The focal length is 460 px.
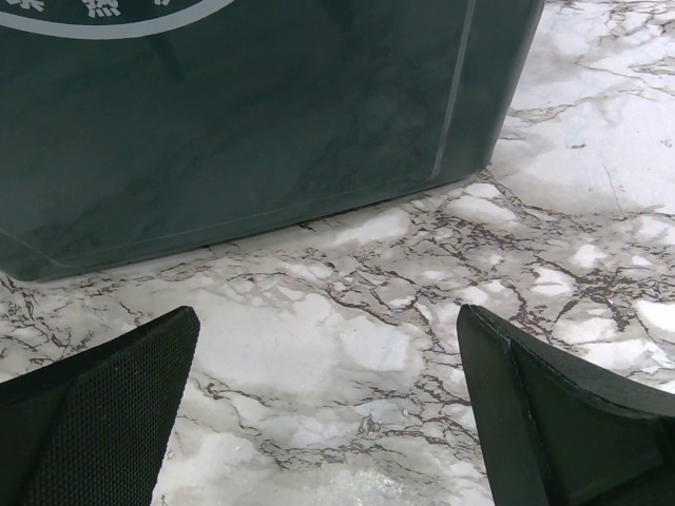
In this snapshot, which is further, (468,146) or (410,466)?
(468,146)

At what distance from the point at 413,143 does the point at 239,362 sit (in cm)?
12.5

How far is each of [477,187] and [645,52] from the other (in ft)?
0.520

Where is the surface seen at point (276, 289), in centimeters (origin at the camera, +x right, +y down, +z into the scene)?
(-3.0, 1.8, 22.7)

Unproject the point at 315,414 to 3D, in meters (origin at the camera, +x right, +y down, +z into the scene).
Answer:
(-0.009, 0.068, 0.192)

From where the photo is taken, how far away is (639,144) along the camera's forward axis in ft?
0.811

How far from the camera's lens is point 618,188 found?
0.767 feet

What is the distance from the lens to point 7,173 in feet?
0.547

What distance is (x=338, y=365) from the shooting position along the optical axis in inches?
7.97

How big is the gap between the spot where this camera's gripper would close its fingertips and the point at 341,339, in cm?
6.3

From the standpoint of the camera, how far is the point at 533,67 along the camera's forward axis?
11.42 inches

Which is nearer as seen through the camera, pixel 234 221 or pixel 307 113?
pixel 307 113

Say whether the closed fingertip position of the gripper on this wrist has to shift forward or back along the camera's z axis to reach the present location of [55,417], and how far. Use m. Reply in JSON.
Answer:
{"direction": "back", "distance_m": 0.070}

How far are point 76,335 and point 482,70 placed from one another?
0.222 meters

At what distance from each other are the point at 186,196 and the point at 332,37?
0.309ft

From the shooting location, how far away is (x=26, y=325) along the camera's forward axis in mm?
234

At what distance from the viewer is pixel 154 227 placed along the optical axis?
21.4cm

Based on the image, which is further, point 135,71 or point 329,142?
point 329,142

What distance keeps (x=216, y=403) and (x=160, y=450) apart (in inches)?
3.06

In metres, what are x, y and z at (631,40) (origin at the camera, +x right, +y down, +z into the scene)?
(0.193, -0.139, 0.294)

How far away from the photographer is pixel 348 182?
21.5cm

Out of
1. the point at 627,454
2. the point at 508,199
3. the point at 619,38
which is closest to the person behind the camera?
the point at 627,454

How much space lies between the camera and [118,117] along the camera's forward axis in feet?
0.505

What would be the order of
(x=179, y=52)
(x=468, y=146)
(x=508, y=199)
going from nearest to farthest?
(x=179, y=52) < (x=468, y=146) < (x=508, y=199)

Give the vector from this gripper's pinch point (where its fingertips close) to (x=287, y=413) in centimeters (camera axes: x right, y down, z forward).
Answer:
(-1.7, 4.8, 4.5)

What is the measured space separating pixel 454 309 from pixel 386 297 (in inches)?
1.25

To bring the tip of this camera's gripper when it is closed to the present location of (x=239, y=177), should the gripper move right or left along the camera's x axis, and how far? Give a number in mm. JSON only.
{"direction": "left", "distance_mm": 37}
